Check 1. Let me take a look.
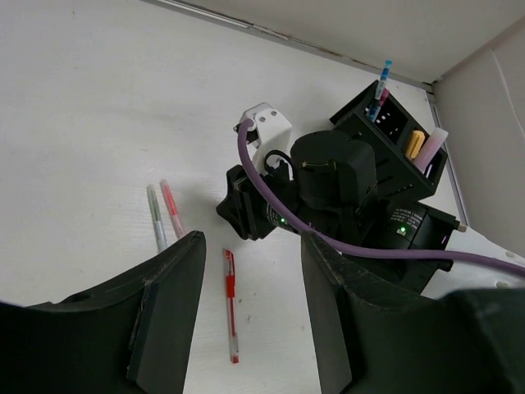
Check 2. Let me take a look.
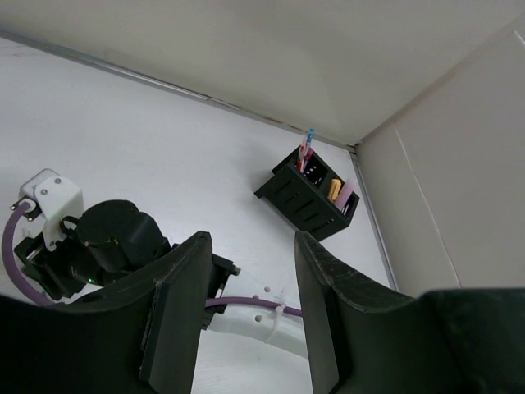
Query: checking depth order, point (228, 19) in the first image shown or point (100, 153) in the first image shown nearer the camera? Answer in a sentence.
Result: Out of point (228, 19) in the first image shown and point (100, 153) in the first image shown, closest to the camera is point (100, 153) in the first image shown.
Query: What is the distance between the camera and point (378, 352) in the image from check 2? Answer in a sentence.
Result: Measured from the camera, point (378, 352) in the image from check 2 is 5.0 centimetres away.
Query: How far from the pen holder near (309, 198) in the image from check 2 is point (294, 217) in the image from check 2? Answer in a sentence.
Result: The real-world distance between point (294, 217) in the image from check 2 and the pen holder near (309, 198) in the image from check 2 is approximately 7.4 centimetres.
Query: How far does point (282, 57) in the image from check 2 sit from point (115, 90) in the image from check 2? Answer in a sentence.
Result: The 3D distance between point (115, 90) in the image from check 2 and point (282, 57) in the image from check 2 comes to 37.3 centimetres.
